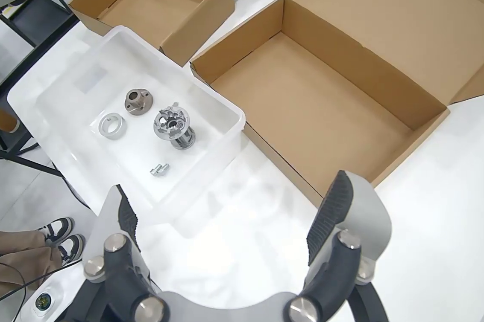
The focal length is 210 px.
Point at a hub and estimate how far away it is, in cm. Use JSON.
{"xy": [137, 102], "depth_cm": 38.3}
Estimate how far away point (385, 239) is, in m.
0.076
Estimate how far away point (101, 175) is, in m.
0.369
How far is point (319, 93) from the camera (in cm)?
36.9
